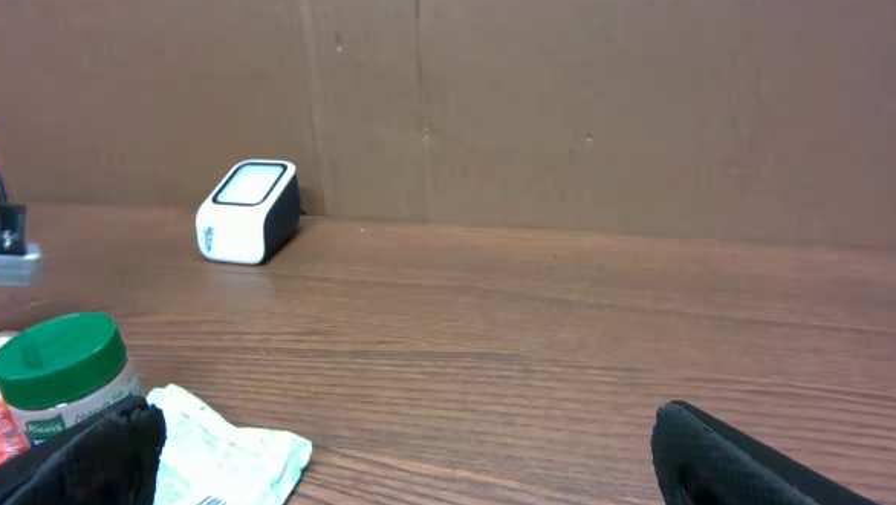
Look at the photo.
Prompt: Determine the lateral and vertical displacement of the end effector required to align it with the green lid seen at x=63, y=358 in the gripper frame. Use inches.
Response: 7.3 in to the left / 3.5 in down

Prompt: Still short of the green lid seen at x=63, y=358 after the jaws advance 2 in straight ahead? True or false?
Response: True

